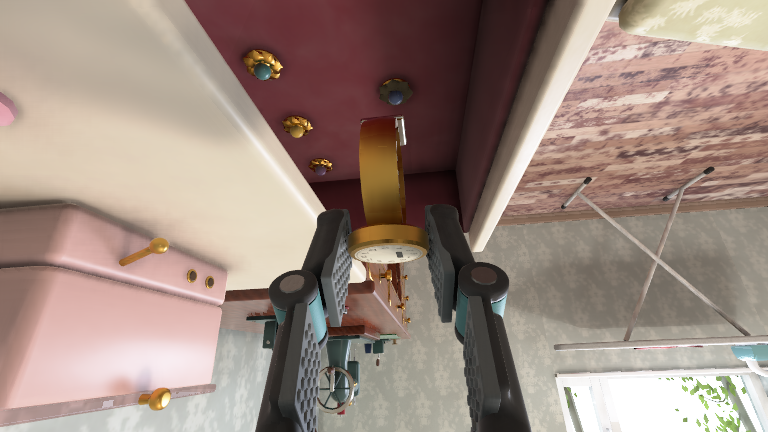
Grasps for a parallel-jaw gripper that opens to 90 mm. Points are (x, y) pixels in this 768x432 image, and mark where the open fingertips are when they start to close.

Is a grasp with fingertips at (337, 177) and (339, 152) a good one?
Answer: No

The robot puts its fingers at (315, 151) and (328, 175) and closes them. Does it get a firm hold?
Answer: Yes

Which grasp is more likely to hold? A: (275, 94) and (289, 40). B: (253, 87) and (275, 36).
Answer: B

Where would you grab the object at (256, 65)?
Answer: [[228, 52], [295, 73]]

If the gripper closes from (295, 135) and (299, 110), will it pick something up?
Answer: Yes

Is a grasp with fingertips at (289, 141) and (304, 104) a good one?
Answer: Yes

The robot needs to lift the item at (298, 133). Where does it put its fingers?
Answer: [[294, 140], [299, 105]]

